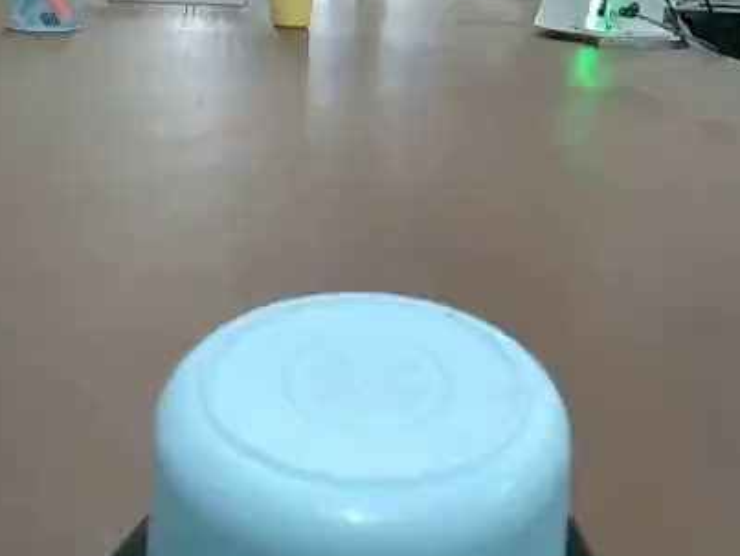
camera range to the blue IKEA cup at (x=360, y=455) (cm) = 8.8
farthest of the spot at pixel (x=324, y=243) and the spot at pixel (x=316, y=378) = spot at pixel (x=324, y=243)
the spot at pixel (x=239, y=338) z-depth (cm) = 10.6
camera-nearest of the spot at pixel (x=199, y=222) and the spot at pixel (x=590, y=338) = spot at pixel (x=590, y=338)
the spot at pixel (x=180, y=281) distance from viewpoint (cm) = 30.3
